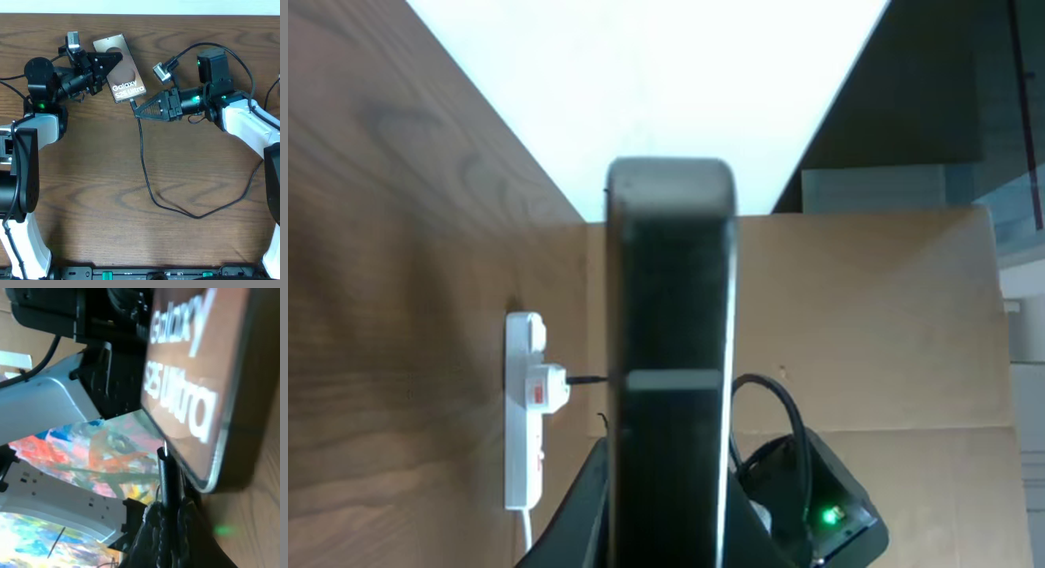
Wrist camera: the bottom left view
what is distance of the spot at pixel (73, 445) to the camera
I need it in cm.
~110.5 cm
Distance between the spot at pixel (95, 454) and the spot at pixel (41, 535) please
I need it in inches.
~29.1 in
